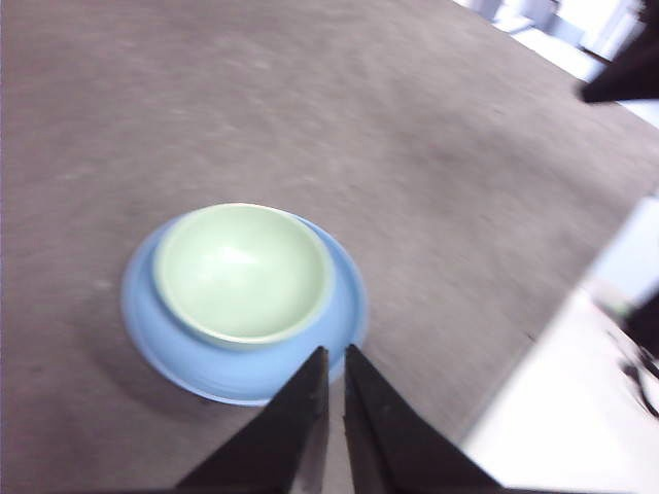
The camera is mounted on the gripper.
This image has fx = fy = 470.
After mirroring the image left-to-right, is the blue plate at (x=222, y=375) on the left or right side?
right
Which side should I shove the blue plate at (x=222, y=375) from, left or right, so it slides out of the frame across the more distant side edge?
left
